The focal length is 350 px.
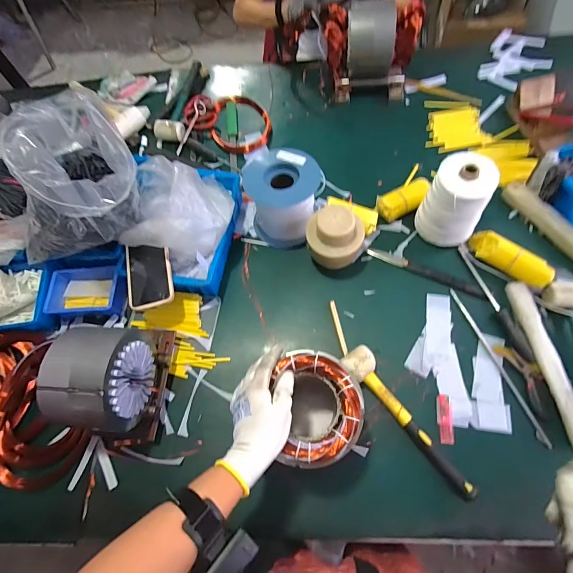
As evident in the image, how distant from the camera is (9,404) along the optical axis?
66.4cm

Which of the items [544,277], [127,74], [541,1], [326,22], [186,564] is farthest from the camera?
[541,1]

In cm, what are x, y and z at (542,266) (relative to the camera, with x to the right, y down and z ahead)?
(48.3, -3.7, 66.9)

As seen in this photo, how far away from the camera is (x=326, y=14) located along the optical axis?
2.766 ft

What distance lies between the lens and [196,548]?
354 mm

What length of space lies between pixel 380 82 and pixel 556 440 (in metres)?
0.89

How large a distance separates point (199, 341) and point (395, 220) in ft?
1.64

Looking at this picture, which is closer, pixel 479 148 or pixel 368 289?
pixel 368 289

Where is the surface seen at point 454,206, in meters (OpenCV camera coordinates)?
(0.298, -0.141, 0.627)

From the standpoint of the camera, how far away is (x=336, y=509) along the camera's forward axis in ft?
1.92

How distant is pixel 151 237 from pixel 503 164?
80.4cm

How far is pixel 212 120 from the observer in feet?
3.21

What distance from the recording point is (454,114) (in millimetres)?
915

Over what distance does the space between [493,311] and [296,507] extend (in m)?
0.51

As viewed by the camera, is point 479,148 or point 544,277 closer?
point 544,277

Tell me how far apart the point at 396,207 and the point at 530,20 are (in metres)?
2.23

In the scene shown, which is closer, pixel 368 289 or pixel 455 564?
pixel 368 289

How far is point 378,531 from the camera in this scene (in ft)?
1.88

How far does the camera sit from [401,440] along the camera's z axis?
60.4 cm

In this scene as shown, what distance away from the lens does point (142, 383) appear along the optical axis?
0.59 m

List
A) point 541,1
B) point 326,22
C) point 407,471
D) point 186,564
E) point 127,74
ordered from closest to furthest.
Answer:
point 186,564, point 407,471, point 326,22, point 127,74, point 541,1

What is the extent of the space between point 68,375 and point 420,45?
4.874 ft

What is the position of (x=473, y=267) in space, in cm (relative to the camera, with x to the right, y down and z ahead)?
(38.2, -3.9, 72.5)
